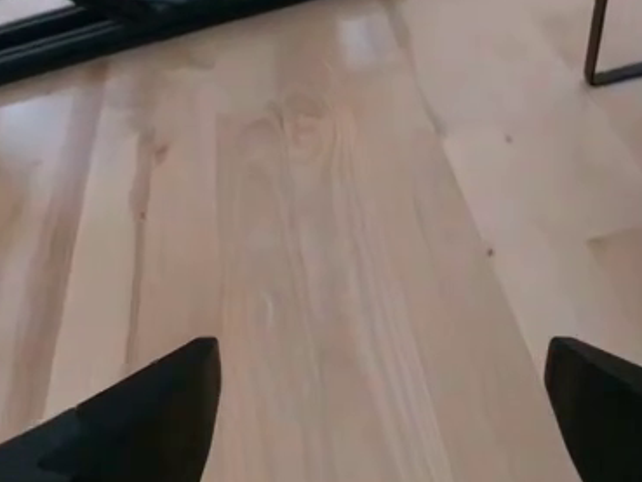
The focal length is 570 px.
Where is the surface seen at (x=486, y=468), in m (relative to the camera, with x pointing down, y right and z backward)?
(0.090, 0.065, -0.218)

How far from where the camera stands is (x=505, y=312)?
0.851 feet

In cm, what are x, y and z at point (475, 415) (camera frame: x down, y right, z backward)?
(7.3, 6.5, -23.2)

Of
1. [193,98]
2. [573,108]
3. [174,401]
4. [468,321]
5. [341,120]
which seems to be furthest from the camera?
[193,98]

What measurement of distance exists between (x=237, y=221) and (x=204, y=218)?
0.02m

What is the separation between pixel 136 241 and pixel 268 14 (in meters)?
0.25

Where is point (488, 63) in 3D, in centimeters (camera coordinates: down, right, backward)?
(-11.9, 11.2, -38.0)

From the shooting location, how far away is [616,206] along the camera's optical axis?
284mm

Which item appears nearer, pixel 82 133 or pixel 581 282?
pixel 581 282

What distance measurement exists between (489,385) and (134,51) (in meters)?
0.41

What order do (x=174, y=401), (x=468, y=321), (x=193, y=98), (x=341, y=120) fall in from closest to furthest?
(x=174, y=401)
(x=468, y=321)
(x=341, y=120)
(x=193, y=98)

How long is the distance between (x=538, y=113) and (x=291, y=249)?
17.1 centimetres

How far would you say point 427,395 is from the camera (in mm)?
242

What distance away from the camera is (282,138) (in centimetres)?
37.4

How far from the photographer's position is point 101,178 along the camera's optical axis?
38.7 cm

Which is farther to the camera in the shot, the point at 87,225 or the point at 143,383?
the point at 87,225

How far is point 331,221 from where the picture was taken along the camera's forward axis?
1.043ft

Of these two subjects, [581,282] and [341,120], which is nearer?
[581,282]

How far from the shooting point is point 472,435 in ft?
0.74

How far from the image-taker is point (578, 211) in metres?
0.29

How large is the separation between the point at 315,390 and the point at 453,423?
0.204 ft

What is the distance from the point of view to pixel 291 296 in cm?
29.1

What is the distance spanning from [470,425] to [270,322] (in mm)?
108
